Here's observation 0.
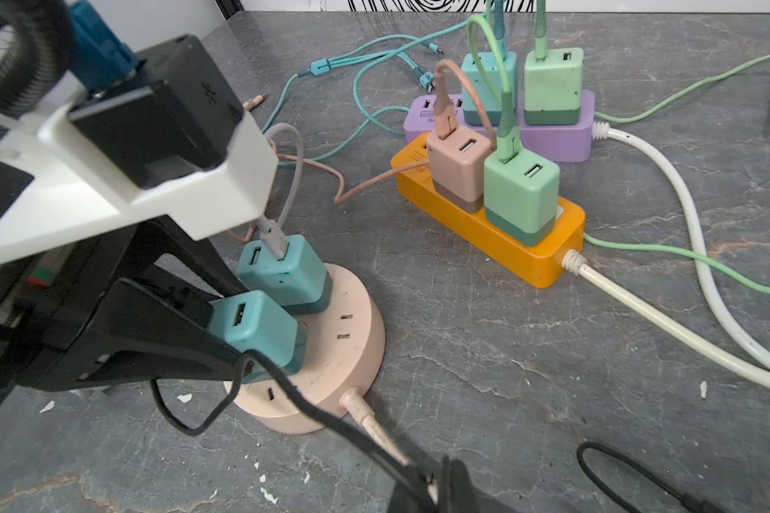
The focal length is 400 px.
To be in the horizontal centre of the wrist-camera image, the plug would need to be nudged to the left.
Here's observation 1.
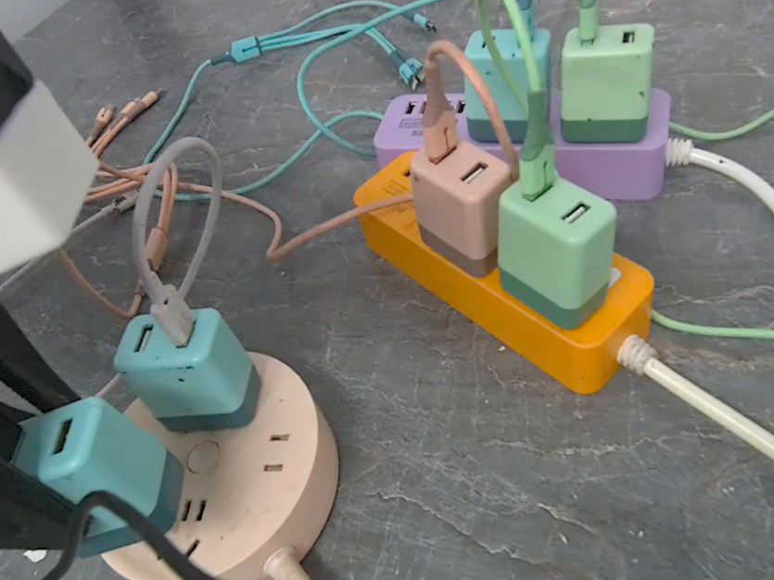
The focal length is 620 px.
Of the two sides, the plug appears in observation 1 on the left.
